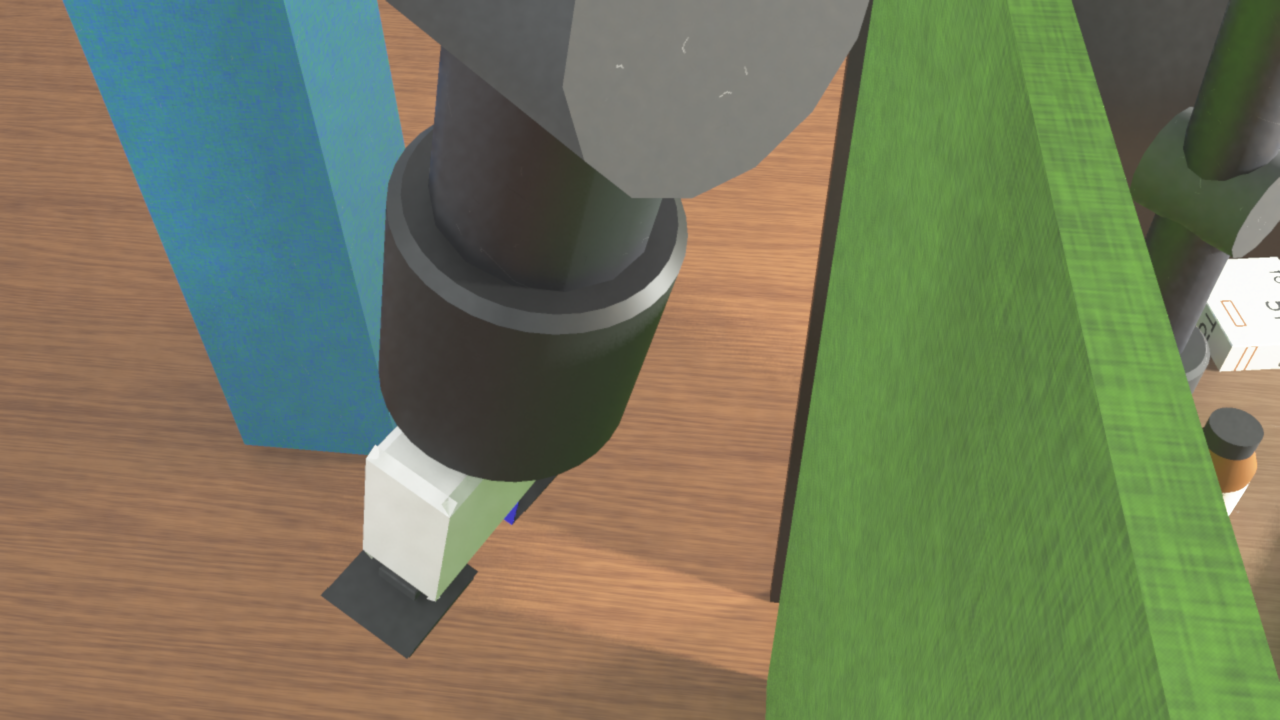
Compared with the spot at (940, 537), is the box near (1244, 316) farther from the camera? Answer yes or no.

yes

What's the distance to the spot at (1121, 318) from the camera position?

About 0.254 m from the camera.

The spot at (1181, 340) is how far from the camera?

About 0.756 m.

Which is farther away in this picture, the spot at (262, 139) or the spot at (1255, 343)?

the spot at (262, 139)

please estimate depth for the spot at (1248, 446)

That's 0.647 m.

